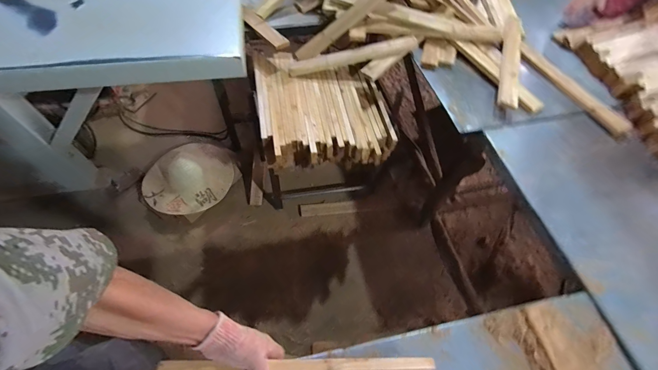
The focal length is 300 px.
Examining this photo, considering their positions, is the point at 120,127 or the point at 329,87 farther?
the point at 120,127

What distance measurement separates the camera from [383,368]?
1.710ft

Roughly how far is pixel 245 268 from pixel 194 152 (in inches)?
24.57

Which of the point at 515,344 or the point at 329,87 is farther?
the point at 329,87

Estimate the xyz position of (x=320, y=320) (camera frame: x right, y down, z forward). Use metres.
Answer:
(-0.033, 0.566, 1.258)

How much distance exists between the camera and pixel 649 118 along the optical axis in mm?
978

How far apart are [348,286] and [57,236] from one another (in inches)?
46.89

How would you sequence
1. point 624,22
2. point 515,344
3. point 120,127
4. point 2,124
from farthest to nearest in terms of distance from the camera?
point 120,127
point 624,22
point 2,124
point 515,344

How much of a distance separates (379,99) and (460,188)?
599 mm

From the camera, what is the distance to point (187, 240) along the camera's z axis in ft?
4.644

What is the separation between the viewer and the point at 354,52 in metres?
1.145

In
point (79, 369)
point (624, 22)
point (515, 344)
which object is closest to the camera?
point (79, 369)

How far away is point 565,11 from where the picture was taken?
133.5 centimetres

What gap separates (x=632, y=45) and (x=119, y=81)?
67.68 inches

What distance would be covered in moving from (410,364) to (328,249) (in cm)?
91.6

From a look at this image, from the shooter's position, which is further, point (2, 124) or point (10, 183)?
point (10, 183)

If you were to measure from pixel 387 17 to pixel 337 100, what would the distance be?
37.2 cm

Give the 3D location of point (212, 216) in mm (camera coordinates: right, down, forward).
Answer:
(-568, 151, 1468)

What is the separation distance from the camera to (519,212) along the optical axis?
5.150ft

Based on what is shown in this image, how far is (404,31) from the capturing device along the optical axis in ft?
3.778

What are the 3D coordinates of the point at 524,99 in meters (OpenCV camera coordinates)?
(0.639, -0.277, 0.984)

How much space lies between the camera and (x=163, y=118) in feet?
6.288

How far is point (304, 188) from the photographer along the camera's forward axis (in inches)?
61.88
